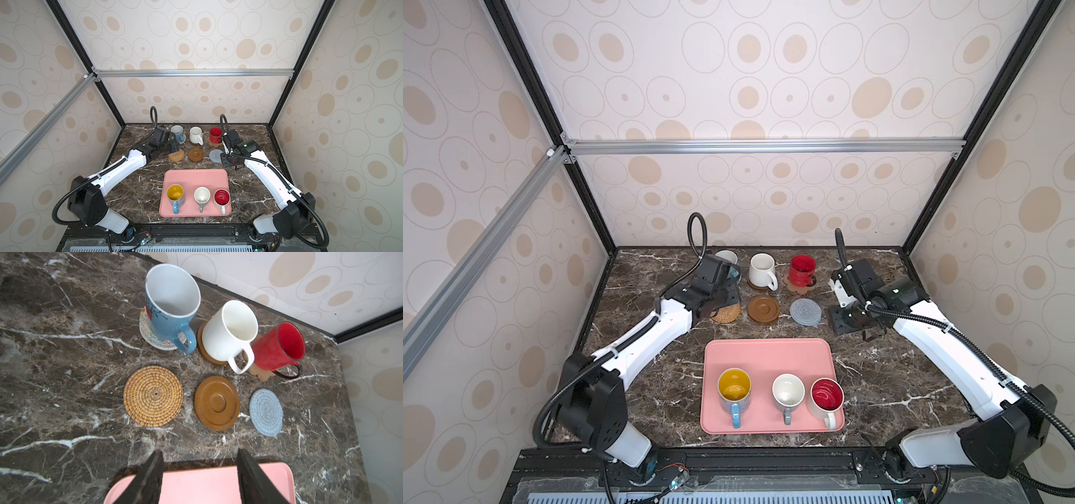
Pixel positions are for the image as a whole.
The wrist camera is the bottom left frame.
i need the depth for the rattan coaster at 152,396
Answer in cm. 26.4 cm
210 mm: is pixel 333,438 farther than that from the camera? Yes
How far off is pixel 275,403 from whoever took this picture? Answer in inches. 14.5 in
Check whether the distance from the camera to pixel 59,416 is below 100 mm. No
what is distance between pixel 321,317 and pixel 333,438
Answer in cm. 39.8 cm
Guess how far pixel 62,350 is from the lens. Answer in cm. 23.2 cm
